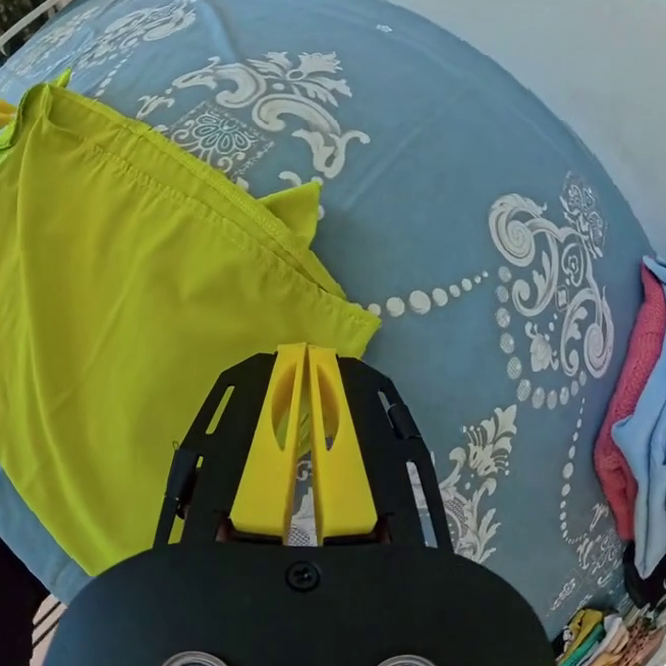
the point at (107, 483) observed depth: 16.2 cm
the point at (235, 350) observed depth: 18.6 cm
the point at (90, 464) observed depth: 16.1 cm
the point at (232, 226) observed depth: 19.4 cm
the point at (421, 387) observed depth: 22.2 cm
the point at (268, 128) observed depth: 23.6 cm
